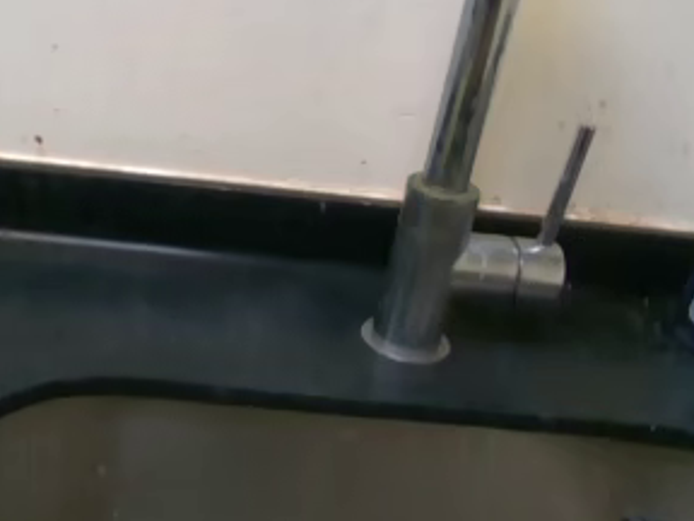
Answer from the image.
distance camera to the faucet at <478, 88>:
39cm
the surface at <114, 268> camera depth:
46cm
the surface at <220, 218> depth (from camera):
49cm
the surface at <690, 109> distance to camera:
54cm
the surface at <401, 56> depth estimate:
49cm
